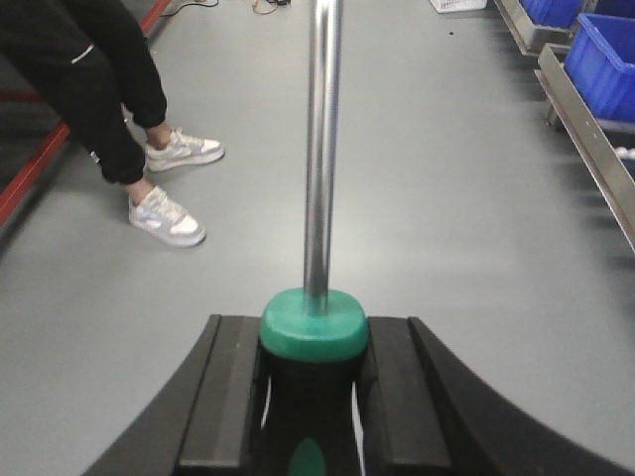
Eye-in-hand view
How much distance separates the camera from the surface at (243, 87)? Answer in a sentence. The surface at (243, 87) has a depth from the camera of 2.21 m.
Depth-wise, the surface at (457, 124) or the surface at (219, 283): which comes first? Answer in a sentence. Looking at the surface at (457, 124) and the surface at (219, 283), the camera sits closer to the surface at (219, 283).
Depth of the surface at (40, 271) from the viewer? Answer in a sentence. In camera coordinates, the surface at (40, 271) has a depth of 1.50 m.
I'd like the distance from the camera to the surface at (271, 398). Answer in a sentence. The surface at (271, 398) appears at a camera distance of 0.11 m.
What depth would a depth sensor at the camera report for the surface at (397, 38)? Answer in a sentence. Along the camera's viewing axis, the surface at (397, 38) is 2.53 m out.
